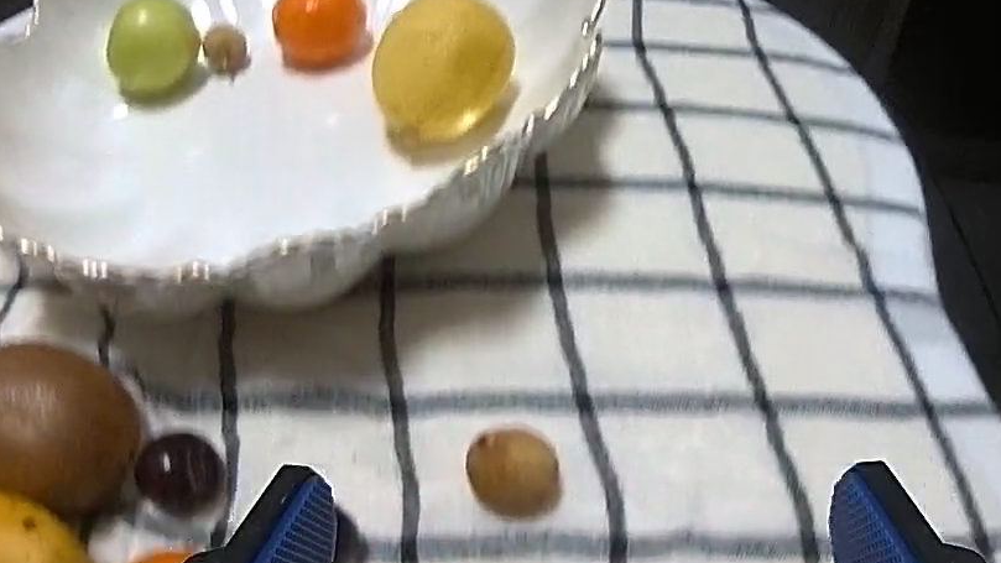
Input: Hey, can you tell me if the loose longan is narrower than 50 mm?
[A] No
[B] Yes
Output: [B] Yes
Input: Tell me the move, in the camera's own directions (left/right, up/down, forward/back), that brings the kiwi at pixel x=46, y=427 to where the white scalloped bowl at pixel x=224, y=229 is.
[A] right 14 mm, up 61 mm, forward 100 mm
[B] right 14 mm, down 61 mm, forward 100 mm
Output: [A] right 14 mm, up 61 mm, forward 100 mm
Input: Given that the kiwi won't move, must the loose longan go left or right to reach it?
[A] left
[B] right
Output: [A] left
